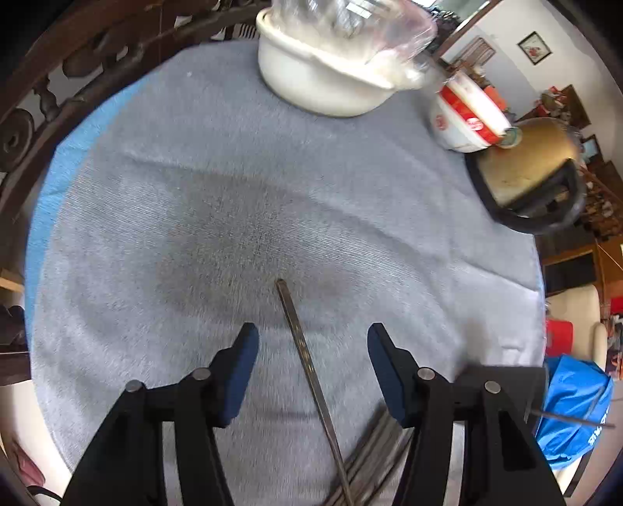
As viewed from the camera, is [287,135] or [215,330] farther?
[287,135]

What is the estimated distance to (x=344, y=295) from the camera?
6.85 inches

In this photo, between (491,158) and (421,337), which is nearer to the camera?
(421,337)

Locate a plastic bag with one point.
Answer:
(354, 27)

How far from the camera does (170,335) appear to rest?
12.7cm

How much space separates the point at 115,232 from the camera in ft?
0.405

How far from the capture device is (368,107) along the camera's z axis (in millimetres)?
205

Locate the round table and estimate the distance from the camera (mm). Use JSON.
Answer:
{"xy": [175, 195], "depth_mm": 145}

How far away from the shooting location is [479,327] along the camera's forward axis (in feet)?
0.748

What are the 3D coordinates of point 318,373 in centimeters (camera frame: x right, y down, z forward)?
(0.5, 7.3, 15.4)

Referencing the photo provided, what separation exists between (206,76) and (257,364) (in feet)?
0.906

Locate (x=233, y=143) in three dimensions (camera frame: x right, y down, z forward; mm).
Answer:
(-63, -101, 169)

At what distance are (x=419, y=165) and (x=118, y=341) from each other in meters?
0.334

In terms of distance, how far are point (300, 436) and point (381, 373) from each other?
0.095m

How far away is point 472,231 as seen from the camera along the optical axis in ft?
0.853

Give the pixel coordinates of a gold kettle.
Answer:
(534,183)

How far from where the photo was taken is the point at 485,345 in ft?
0.748

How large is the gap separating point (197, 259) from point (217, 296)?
0.027 m

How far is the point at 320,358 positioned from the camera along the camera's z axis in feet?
0.516

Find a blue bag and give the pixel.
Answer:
(576, 409)

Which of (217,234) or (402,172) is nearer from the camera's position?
(217,234)
